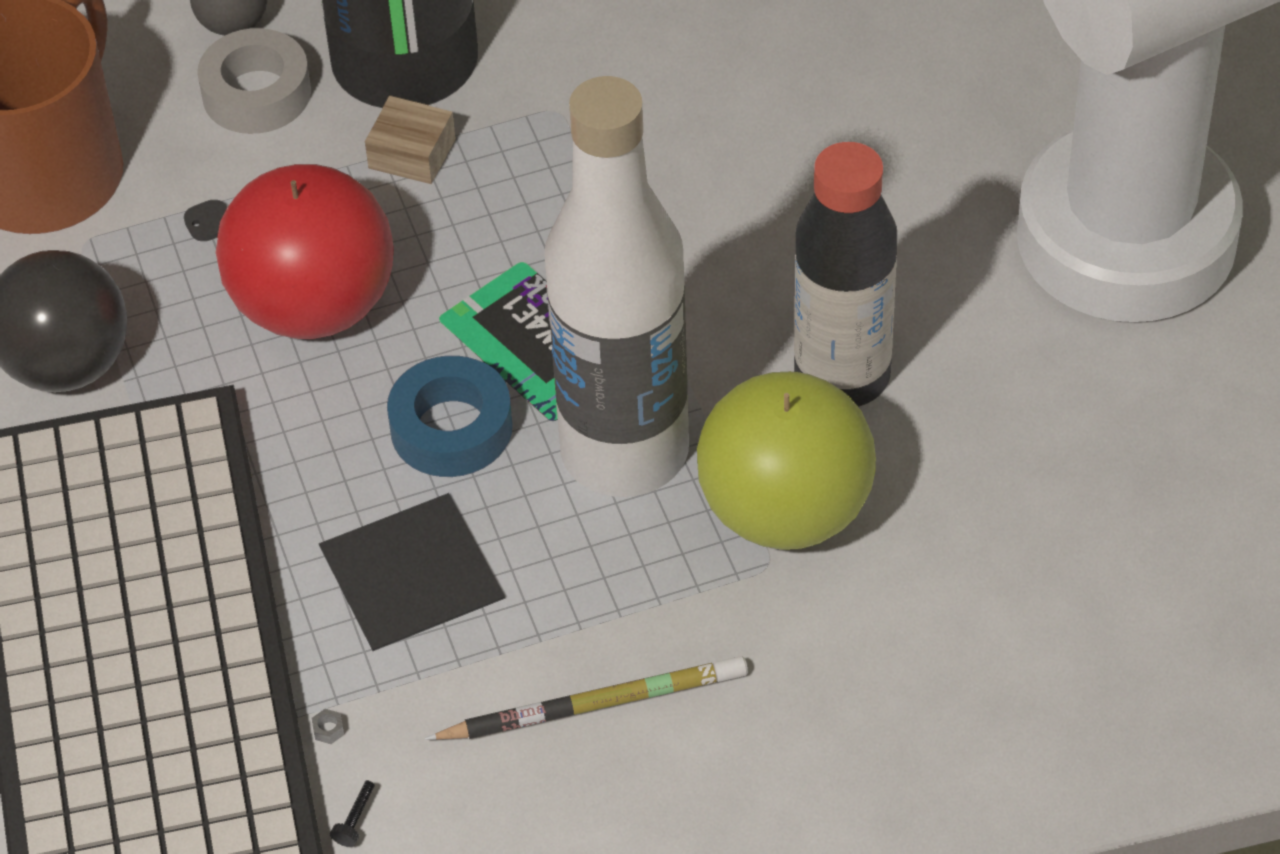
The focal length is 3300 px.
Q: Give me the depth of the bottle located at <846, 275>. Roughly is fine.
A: Around 5 feet
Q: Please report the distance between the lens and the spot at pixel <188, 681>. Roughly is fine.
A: Around 5 feet
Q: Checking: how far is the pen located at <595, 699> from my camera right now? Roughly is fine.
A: Around 5 feet
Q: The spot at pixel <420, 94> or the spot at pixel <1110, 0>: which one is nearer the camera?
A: The spot at pixel <1110, 0>
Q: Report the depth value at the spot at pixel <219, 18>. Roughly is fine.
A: Around 6 feet
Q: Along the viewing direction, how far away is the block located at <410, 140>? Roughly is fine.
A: Around 5 feet
